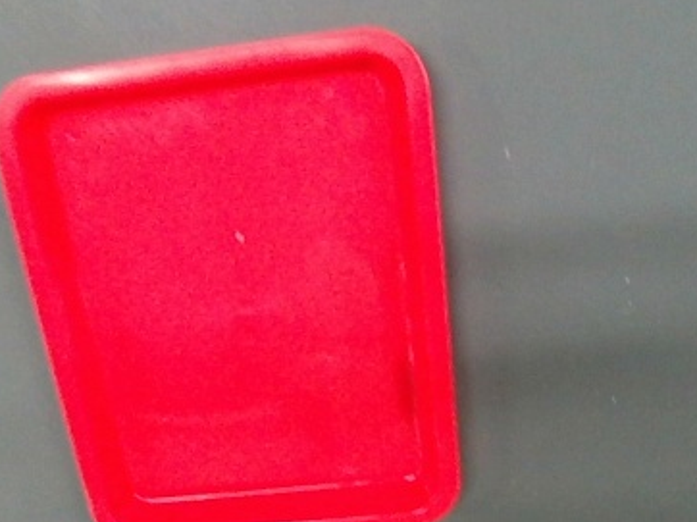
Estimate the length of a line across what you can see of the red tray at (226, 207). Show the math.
Physical size ≈ 26.7 cm
Edges: (39, 316), (443, 271)
Apparent size = √((443 − 39)² + (316 − 271)²) = 406 px
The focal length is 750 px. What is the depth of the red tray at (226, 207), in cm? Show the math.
Distance = focal length × physical size ÷ apparent size = 750 × 26.7 ÷ 406 = 49.3 cm
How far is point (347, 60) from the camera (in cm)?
44.3
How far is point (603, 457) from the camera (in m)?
0.533
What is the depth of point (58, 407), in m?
0.542
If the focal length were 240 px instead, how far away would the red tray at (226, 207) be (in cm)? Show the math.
Distance = focal length × physical size ÷ apparent size = 240 × 26.7 ÷ 406 = 15.8 cm
